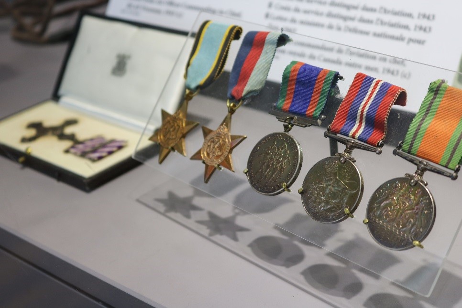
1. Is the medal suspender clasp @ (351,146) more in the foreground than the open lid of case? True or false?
True.
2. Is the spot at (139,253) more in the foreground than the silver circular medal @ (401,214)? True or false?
False.
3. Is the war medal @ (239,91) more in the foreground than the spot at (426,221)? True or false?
False.
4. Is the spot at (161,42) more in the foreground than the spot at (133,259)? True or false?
False.
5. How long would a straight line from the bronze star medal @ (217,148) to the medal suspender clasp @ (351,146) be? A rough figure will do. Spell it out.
Three inches.
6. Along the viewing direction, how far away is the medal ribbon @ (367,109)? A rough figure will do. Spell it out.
Fifteen inches.
